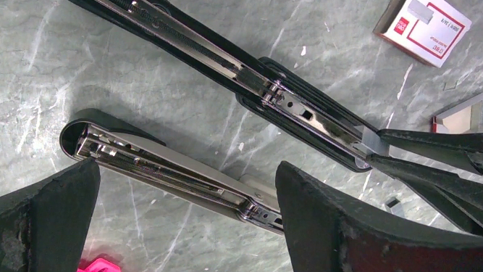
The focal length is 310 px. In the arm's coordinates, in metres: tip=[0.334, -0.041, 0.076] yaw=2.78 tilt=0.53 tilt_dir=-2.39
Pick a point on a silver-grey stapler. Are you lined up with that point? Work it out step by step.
Silver-grey stapler: pixel (161, 168)
Going straight down, the gripper lands at: (163, 110)
Offset right in the image ~ -0.006 m
Offset up in the image ~ -0.032 m
Image right, in the arm's axes = (cos(yaw), sin(yaw)) = (cos(2.78), sin(2.78)) = (-0.935, 0.354)
Image up, in the arm's axes = (-sin(yaw), cos(yaw)) = (-0.354, -0.935)
Move = offset right * image right + offset up * image up = -0.006 * (-0.935, 0.354) + (-0.032) * (-0.354, -0.935) = (0.017, 0.028) m
New position = tip + move = (0.334, -0.041) + (0.017, 0.028) = (0.351, -0.013) m
Length of the move = sqrt(0.017**2 + 0.028**2) = 0.033 m
Lined up (within 0.02 m)? 0.033 >= 0.02, so no
